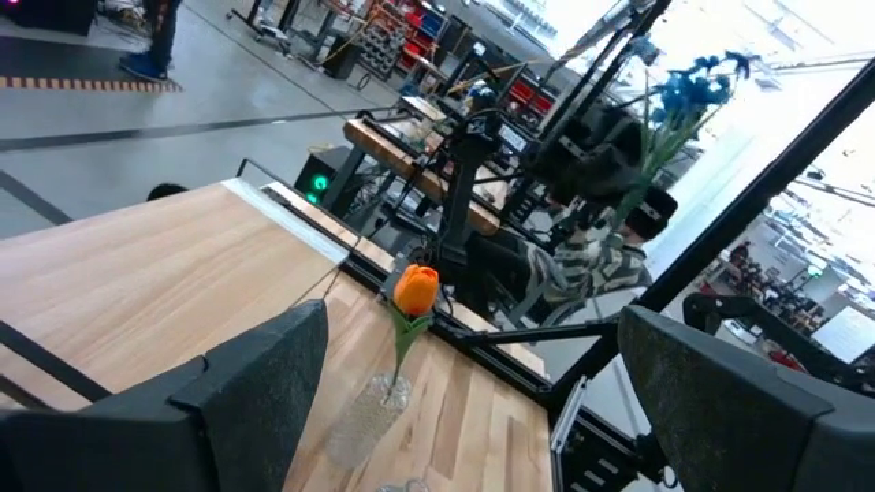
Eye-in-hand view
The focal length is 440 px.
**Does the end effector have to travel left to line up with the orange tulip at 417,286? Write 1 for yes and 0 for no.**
1

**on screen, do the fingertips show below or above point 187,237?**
below

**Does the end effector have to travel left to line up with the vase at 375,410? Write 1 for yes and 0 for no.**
1

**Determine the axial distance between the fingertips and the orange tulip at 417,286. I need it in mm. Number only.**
241

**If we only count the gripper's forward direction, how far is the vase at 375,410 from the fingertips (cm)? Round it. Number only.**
32

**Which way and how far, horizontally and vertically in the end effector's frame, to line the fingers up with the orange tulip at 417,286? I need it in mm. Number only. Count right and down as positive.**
[-30, 100]

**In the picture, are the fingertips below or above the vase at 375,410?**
above

